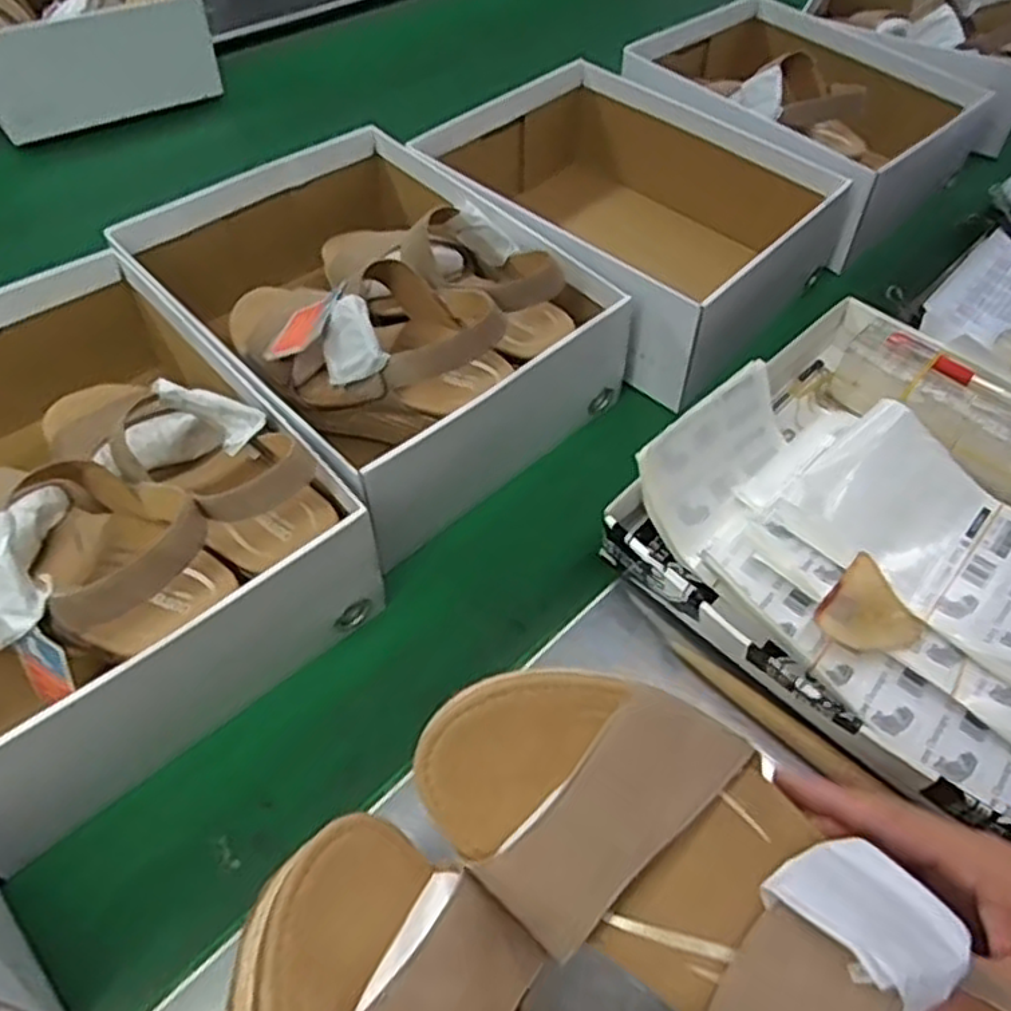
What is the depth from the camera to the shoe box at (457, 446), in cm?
62.4
